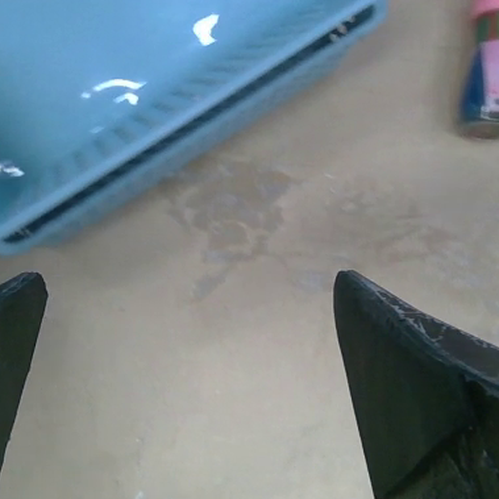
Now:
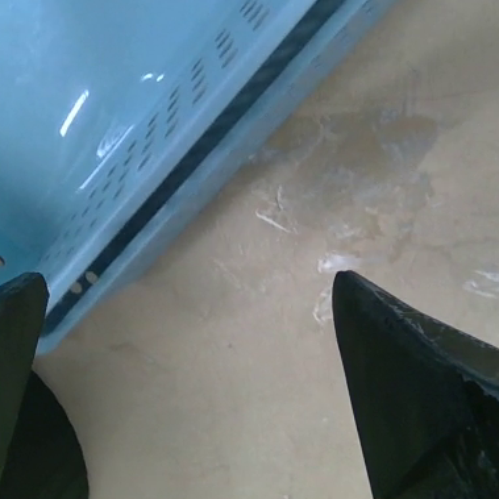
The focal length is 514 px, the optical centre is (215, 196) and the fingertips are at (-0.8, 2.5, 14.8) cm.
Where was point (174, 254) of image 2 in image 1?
[91, 233]
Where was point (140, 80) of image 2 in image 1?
[117, 101]
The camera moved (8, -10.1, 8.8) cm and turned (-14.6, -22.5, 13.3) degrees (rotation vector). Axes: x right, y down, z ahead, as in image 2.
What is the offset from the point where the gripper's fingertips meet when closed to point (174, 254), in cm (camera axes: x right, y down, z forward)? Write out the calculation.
Match in image 1: (91, 233)
Lens distortion: small
With the camera's turn undone = (91, 233) rotated by (14.6, 22.5, -13.3) degrees = (291, 105)
Shift in y = 105 - 254 = -149 px
Pixels from centre = 105 - 196 = -91 px
Depth = (focal length * move down - pixels from centre * move ahead) / shift = (514 * (-10.1) - (-91) * 8.8) / (-149) = (-5191.4 - (-800.8)) / (-149) = -4390.6 / (-149) = 29.5 cm
Right of the camera = (x - centre x) * depth / focal length = (174 - 215) * 29.5 / 514 = -2.4 cm
Down from the camera = (y - centre y) * depth / focal length = (254 - 196) * 29.5 / 514 = 3.3 cm
From the fingertips = (right, down, depth) - fingertips = (-2.4, 3.3, 29.5) - (-0.8, 2.5, 14.8) = (-1.6, 0.8, 14.7) cm
Between the fingers? no
